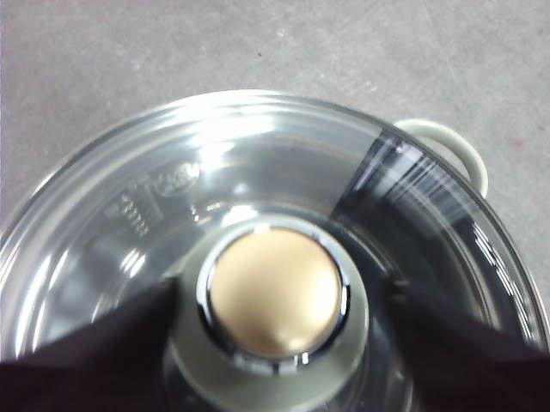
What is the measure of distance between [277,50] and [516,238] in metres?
0.295

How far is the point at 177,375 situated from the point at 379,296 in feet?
0.362

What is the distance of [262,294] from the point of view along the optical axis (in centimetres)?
10.8

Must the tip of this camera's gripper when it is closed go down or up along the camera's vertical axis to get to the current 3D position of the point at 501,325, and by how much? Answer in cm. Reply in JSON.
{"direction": "down", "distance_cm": 2.9}

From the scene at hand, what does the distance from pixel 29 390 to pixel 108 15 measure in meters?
0.442

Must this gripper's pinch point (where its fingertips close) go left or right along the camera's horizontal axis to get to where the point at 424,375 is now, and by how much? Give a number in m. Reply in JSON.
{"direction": "right", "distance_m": 0.038}

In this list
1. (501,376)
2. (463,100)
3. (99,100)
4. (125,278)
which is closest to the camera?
(501,376)

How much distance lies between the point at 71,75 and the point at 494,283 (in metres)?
0.395

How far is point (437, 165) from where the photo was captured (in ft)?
0.619

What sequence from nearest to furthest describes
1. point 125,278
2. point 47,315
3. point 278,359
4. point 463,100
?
point 278,359 < point 47,315 < point 125,278 < point 463,100

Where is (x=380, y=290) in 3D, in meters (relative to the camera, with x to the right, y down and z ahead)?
(0.051, 0.044, 0.204)

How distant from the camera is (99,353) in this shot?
8.4cm

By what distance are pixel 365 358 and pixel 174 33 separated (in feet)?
1.213

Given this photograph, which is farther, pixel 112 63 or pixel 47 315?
pixel 112 63

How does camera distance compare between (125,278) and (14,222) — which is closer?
(14,222)

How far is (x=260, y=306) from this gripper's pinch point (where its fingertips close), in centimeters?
2.6

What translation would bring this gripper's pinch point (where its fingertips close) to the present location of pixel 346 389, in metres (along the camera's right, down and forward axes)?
(0.032, 0.062, 0.057)

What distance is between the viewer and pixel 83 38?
39.9 centimetres

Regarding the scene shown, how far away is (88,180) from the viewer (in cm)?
18.6

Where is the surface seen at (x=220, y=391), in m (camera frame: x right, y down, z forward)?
(-0.017, 0.053, 0.112)

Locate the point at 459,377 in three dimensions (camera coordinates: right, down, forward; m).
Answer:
(0.040, 0.039, 0.088)

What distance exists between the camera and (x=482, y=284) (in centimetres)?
19.0

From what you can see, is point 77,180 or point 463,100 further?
point 463,100

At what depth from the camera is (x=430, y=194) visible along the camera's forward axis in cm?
19.3

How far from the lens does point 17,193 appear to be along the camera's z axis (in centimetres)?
33.0

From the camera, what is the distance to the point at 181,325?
0.118m

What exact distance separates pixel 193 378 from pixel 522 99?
44.2 cm
